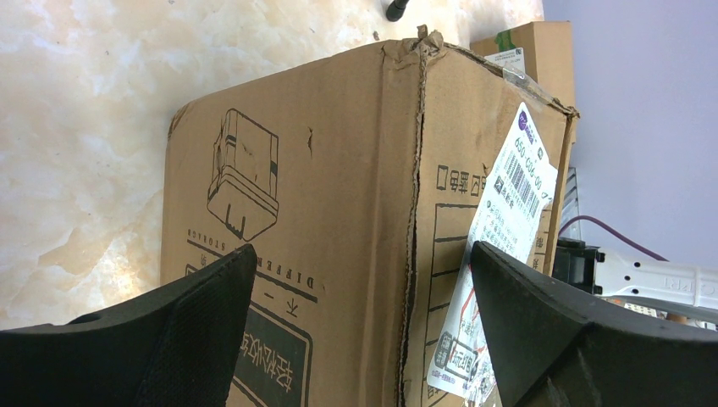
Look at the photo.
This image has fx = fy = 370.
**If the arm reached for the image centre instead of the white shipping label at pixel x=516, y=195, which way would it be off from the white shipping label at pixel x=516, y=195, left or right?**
Left.

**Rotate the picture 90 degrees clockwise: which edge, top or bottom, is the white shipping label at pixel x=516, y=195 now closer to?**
Bottom.

